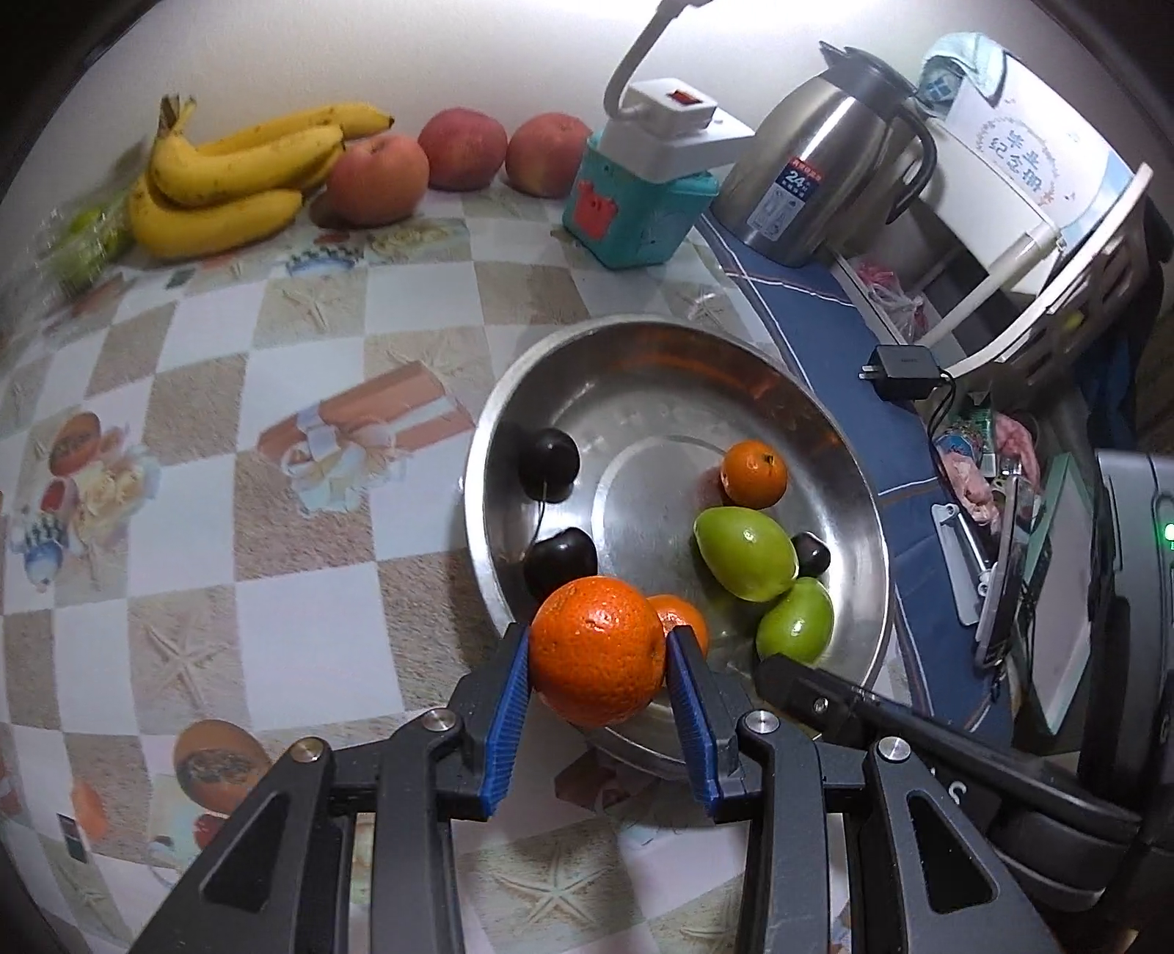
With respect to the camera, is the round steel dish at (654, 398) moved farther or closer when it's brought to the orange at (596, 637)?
Closer.
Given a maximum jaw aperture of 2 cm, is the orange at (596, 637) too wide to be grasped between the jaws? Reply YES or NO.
YES.
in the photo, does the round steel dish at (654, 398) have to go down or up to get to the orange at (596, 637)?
Down.
